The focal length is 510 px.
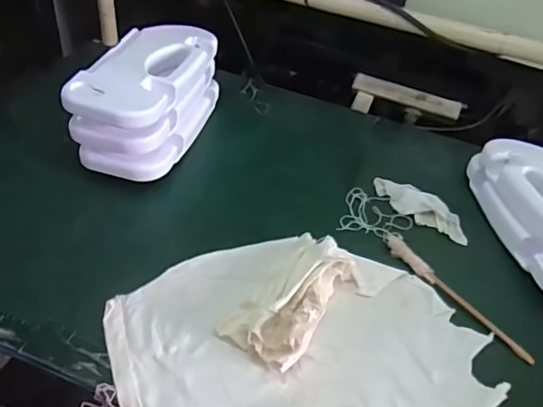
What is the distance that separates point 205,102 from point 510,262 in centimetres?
48.1

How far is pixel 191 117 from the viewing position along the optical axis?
2.397 feet

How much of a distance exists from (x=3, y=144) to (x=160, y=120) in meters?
0.275

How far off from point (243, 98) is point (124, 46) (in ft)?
0.727

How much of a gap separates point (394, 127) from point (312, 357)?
45.0 centimetres

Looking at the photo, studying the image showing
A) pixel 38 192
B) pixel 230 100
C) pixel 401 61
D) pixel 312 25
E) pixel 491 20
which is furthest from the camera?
pixel 401 61

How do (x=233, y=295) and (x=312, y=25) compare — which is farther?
(x=312, y=25)

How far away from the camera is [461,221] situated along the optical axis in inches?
26.96

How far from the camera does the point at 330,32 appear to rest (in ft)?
3.897

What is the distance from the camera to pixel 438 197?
705 millimetres

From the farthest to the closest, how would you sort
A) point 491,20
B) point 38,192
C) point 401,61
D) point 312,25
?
1. point 401,61
2. point 312,25
3. point 491,20
4. point 38,192

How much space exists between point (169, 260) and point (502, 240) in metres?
0.421

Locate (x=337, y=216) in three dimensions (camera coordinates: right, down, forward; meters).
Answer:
(0.088, 0.017, 0.677)

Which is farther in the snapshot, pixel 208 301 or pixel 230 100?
pixel 230 100

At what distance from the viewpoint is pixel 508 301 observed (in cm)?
59.6

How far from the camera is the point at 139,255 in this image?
58.0 centimetres

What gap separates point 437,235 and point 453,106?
1.090ft

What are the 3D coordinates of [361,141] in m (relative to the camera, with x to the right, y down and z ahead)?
(0.141, -0.097, 0.799)

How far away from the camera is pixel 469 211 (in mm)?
698

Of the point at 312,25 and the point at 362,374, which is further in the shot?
the point at 312,25

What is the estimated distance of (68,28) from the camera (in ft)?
5.576

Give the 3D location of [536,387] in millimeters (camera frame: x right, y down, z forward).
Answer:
(264, 183, 506)

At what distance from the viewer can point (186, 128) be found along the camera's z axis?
71.8cm
